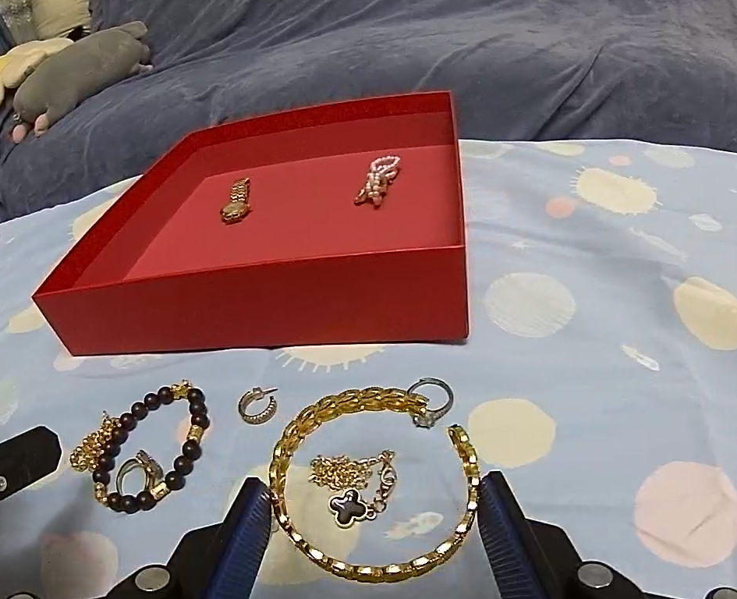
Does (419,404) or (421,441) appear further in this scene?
(421,441)

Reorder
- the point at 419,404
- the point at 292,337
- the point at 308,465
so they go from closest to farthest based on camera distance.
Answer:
the point at 419,404, the point at 308,465, the point at 292,337

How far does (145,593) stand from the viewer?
65mm

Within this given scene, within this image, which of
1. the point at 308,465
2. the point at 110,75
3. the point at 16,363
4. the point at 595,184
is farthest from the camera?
the point at 110,75

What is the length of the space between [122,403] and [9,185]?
115.1 cm

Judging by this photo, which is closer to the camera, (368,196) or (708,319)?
(708,319)

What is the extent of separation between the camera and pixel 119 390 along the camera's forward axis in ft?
0.751

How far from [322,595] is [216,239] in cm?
26.2

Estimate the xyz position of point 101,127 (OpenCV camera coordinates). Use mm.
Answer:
(-579, -395, 894)

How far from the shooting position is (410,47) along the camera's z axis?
785 millimetres

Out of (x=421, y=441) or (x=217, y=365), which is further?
(x=217, y=365)

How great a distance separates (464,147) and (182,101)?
70.7 cm

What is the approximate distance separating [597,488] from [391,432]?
0.274ft

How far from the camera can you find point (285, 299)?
8.30 inches

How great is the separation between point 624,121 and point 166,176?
729 millimetres

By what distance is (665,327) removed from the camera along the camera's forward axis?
20.3 cm

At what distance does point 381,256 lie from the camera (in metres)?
0.190

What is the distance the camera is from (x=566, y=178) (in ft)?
1.086

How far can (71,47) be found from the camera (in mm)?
1007

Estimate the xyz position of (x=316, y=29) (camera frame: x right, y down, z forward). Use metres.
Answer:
(-0.125, -0.664, 1.037)

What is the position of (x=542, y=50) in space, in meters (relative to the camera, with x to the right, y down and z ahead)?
(0.302, -0.451, 0.733)

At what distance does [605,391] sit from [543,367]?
0.030m

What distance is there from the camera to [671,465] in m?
0.150
